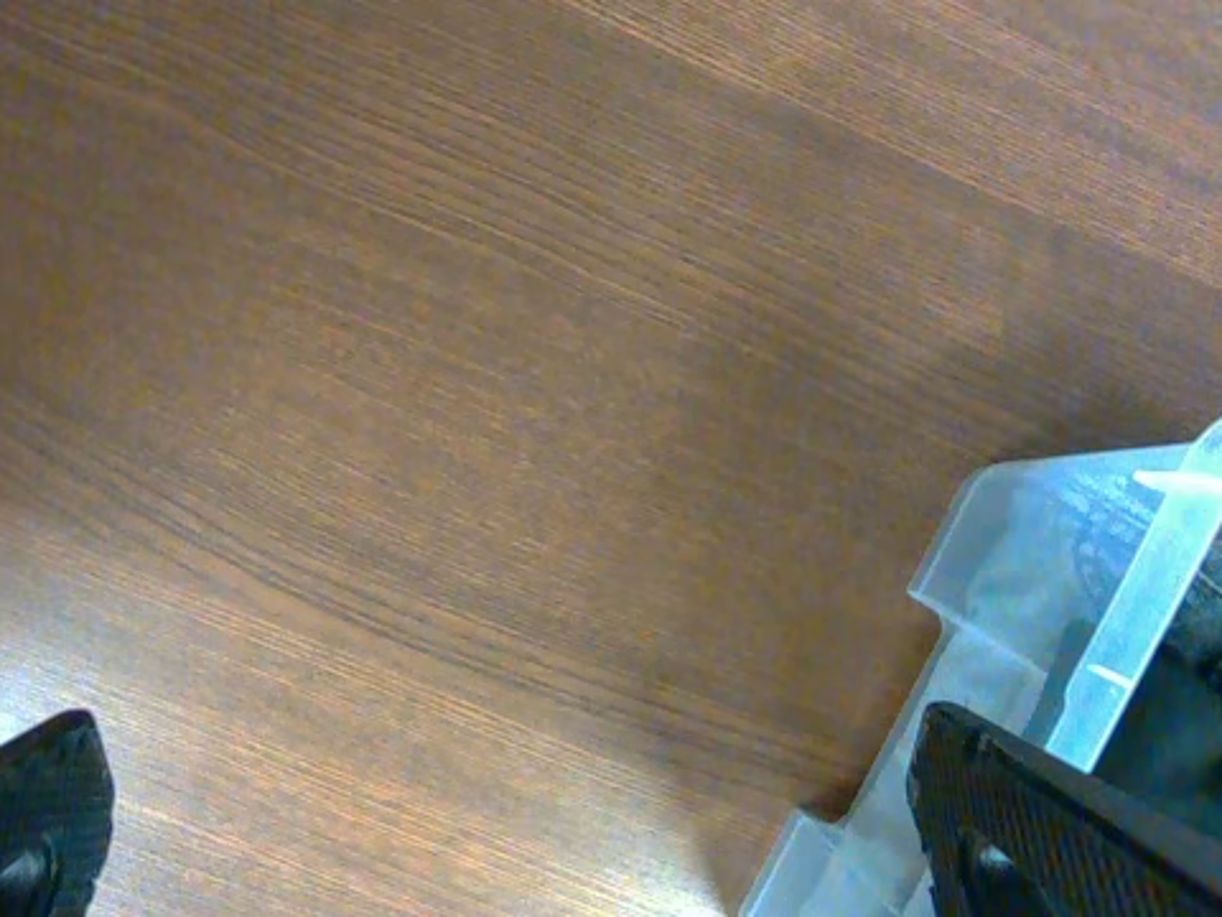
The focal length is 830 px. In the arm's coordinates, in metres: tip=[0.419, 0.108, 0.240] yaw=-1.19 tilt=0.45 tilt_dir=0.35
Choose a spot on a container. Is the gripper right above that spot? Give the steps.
Container: pixel (1083, 536)
Spot straight below the gripper: (503, 536)
Offset right in the image ≈ 0.193 m
Offset up in the image ≈ 0.010 m
Image right, in the arm's axes = (cos(yaw), sin(yaw)) = (cos(-1.19), sin(-1.19)) = (0.372, -0.928)
Image up, in the arm's axes = (-sin(yaw), cos(yaw)) = (0.928, 0.372)
Move = offset right × image right + offset up × image up = 0.193 × (0.372, -0.928) + 0.010 × (0.928, 0.372) = (0.081, -0.175) m
Target = tip + move = (0.419, 0.108) + (0.081, -0.175) = (0.500, -0.067) m
Distance to move = √(0.081² + (-0.175)²) = 0.193 m
Lined up (within 0.02 m)? 0.193 ≥ 0.02, so no
